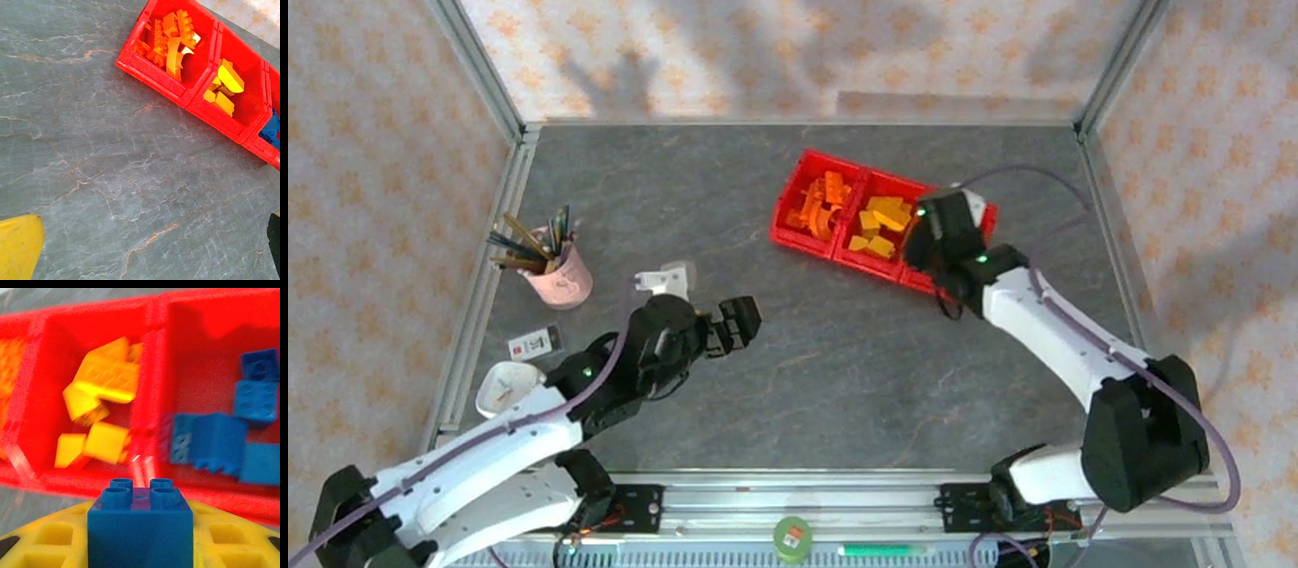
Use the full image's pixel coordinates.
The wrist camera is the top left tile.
The lateral move that lines the hand up with the sorted legos at <168, 41> is 2 centimetres to the right.
The straight-line distance between the gripper tips and the containers at <154, 82> is 26 centimetres.
In tool coordinates, the vertical delta from the gripper's pointing axis to the sorted legos at <168, 41> is 6 centimetres up.
Along where the gripper points, the separation between its tips and the sorted legos at <168, 41> is 31 centimetres.
